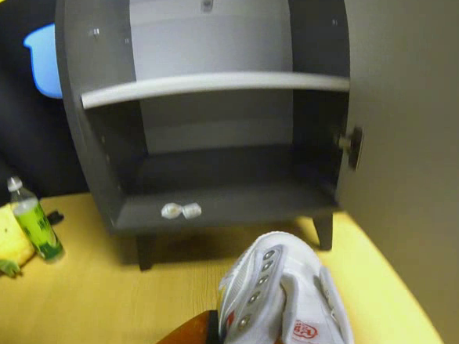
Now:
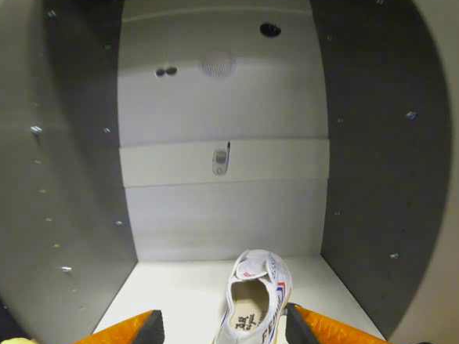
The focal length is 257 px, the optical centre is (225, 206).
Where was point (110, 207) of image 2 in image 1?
[123, 34]
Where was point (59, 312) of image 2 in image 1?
[87, 61]
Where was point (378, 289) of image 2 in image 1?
[331, 57]
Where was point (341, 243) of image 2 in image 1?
[302, 54]
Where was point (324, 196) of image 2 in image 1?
[287, 33]
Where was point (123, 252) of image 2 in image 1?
[128, 70]
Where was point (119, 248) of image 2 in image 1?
[126, 64]
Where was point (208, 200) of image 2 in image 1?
[197, 34]
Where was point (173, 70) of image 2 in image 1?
out of view
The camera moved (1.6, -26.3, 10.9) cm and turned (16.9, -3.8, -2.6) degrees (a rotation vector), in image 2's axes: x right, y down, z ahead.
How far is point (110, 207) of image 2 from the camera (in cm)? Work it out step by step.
Same point in image 1: (123, 34)
Lens distortion: too large to triangulate
Depth ≈ 35.0 cm
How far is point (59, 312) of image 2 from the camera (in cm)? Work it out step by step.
Same point in image 1: (87, 61)
Lens distortion: too large to triangulate
Depth ≈ 20.0 cm
